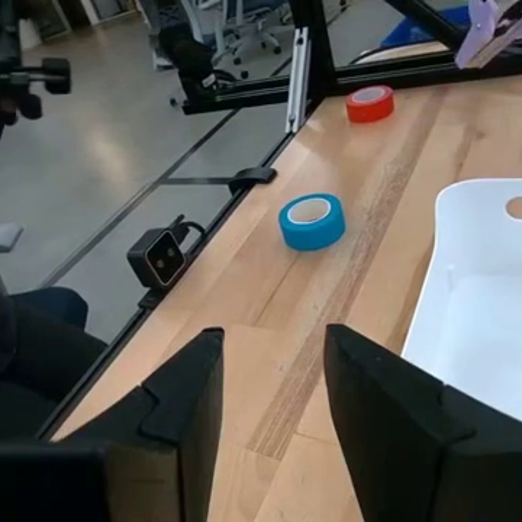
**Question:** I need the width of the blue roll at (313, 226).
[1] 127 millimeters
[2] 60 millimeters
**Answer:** [2] 60 millimeters

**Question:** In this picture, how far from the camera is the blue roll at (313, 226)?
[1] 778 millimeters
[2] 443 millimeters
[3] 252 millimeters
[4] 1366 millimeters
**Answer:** [2] 443 millimeters

